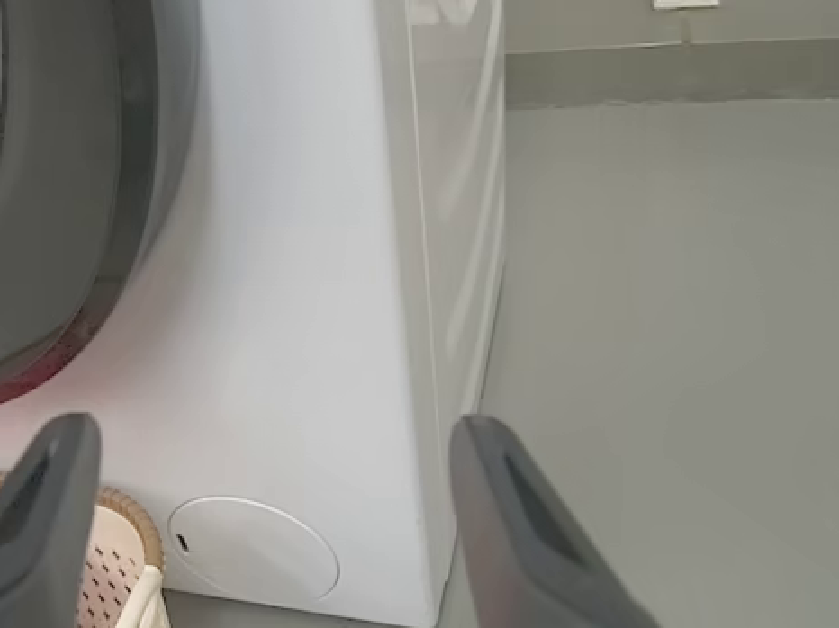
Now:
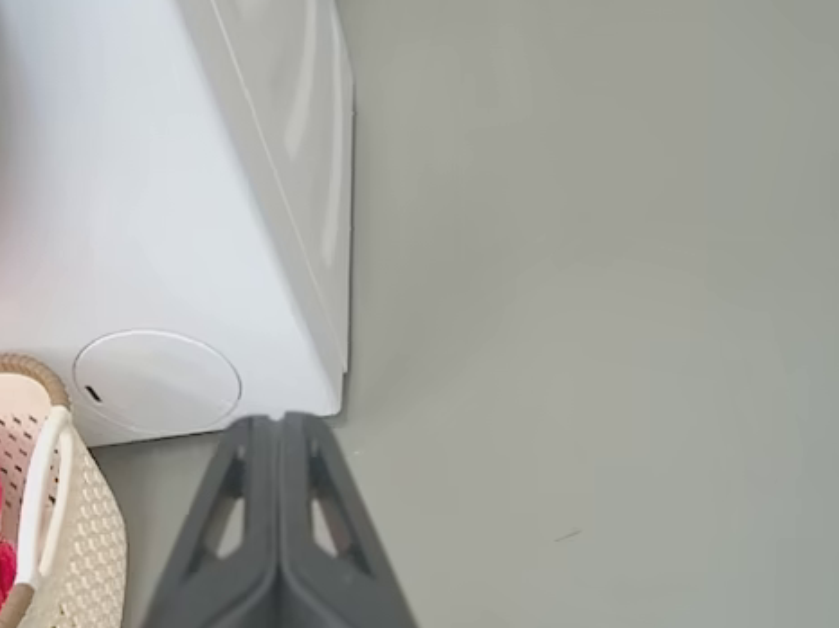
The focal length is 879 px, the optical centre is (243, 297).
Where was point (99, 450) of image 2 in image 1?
[176, 603]
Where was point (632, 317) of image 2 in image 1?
[773, 609]
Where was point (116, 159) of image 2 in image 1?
[283, 338]
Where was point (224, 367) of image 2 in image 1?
[325, 552]
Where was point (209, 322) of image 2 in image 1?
[326, 512]
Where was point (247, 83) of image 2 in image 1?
[430, 284]
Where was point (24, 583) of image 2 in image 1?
out of view
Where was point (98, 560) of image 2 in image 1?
out of view
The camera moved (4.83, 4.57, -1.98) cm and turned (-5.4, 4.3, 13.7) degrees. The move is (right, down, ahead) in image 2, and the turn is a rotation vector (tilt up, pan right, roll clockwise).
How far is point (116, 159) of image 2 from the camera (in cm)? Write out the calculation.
Same point in image 1: (283, 338)
Lens distortion: small
Corrected for the turn = (283, 338) rotated by (5.4, -4.3, -13.7) degrees = (216, 253)
Shift in x = 216 - 116 = 100 px
Pixels from centre = 216 - 243 = -27 px
Depth = (focal length * move right - pixels from centre * move ahead) / shift = (879 * 4.83 - (-27) * (-1.98)) / 100 = (4245.57 - 53.46) / 100 = 4192.11 / 100 = 41.9 cm
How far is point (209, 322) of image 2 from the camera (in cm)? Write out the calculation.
Same point in image 1: (326, 512)
Lens distortion: small
Corrected for the turn = (326, 512) rotated by (5.4, -4.3, -13.7) degrees = (297, 408)
Shift in x = 297 - 209 = 88 px
Pixels from centre = 297 - 243 = 54 px
Depth = (focal length * move right - pixels from centre * move ahead) / shift = (879 * 4.83 - 54 * (-1.98)) / 88 = (4245.57 - (-106.92)) / 88 = 4352.49 / 88 = 49.5 cm
